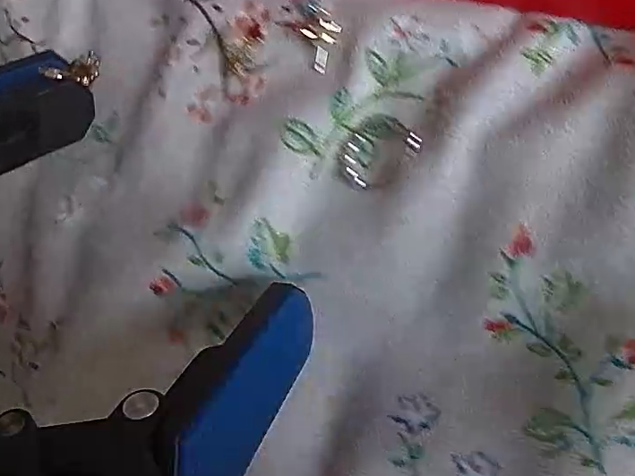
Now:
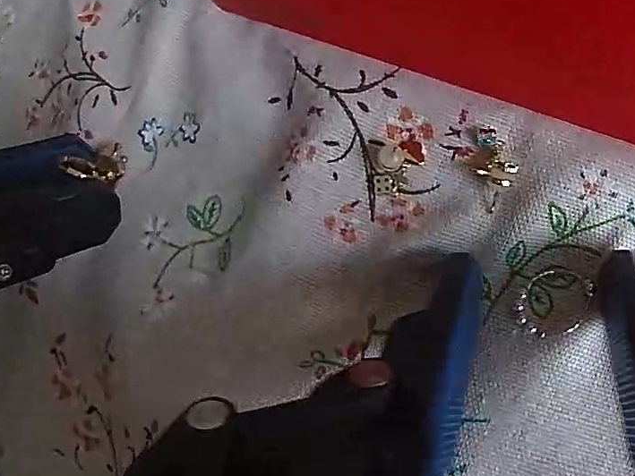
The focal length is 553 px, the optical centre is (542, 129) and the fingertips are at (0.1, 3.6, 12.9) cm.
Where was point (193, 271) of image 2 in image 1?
[95, 178]
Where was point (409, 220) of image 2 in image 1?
[252, 93]
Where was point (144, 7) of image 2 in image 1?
out of view
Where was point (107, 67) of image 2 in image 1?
[29, 28]
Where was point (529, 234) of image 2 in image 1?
[352, 85]
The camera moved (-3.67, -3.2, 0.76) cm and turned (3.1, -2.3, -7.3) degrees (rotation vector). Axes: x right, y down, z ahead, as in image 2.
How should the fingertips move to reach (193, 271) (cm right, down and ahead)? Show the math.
In image 1: (95, 178)
Lens distortion: too large to triangulate
Depth by eye ≈ 11.7 cm
Right of the camera ≈ -8.9 cm
Down from the camera ≈ 3.6 cm
Offset = (right, down, depth) - fingertips = (-8.9, 3.6, 11.7) - (0.1, 3.6, 12.9) = (-9.0, 0.0, -1.2) cm
Would the fingertips close on that exact spot? no
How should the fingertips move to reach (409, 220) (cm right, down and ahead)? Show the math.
In image 1: (252, 93)
Lens distortion: too large to triangulate
Depth by eye ≈ 12.3 cm
Right of the camera = (x - centre x) · depth / focal length = (409 - 542) · 12.3 / 553 = -3.0 cm
Down from the camera = (y - centre y) · depth / focal length = (220 - 129) · 12.3 / 553 = 2.0 cm
Offset = (right, down, depth) - fingertips = (-3.0, 2.0, 12.3) - (0.1, 3.6, 12.9) = (-3.1, -1.6, -0.6) cm
Would the fingertips close on that exact spot? maybe
